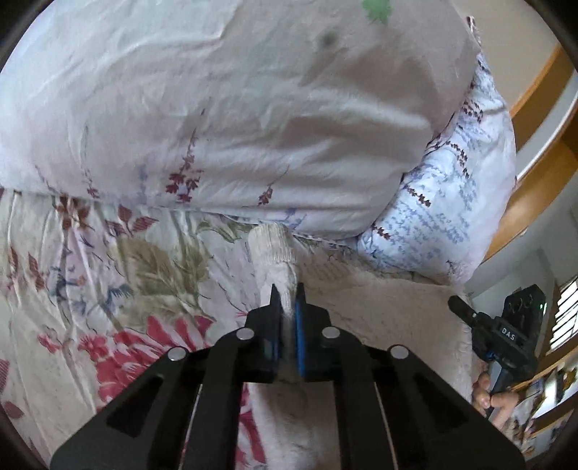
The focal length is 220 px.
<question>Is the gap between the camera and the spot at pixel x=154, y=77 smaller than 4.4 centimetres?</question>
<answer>No</answer>
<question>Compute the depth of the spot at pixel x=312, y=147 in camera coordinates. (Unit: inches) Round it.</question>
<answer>5 inches</answer>
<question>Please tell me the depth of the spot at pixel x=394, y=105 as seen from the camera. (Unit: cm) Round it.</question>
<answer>13 centimetres</answer>
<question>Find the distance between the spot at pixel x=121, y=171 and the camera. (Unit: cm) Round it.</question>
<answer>9 centimetres</answer>
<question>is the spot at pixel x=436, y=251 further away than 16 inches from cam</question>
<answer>No</answer>
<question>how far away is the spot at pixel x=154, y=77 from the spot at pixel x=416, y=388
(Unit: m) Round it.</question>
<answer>0.15 metres</answer>
